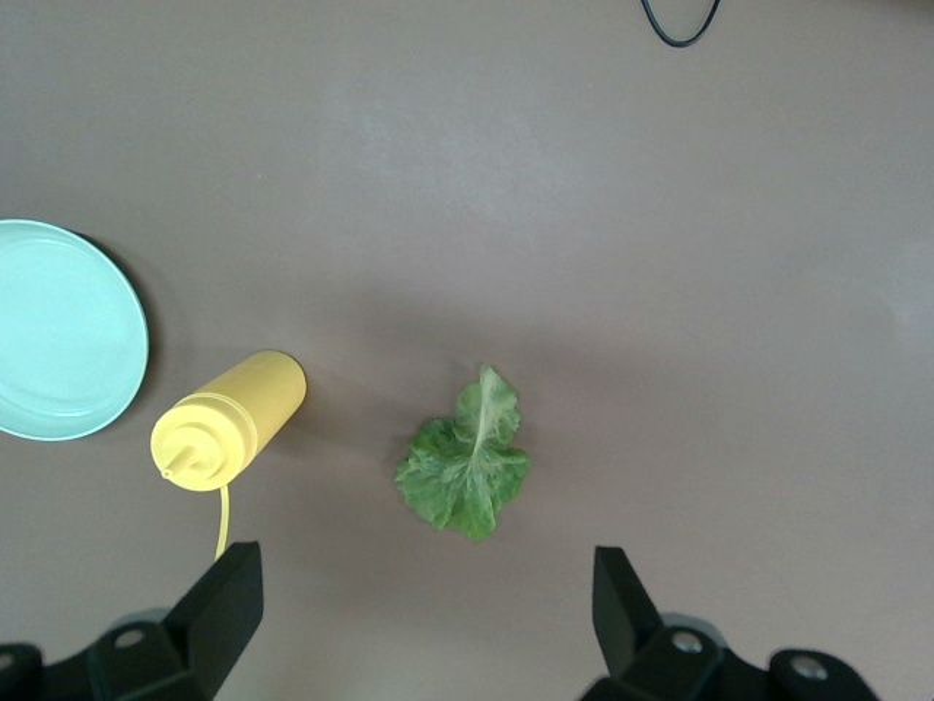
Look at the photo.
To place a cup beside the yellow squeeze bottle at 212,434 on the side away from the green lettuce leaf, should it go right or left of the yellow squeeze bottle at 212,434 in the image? left
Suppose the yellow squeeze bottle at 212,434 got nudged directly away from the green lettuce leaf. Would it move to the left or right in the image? left
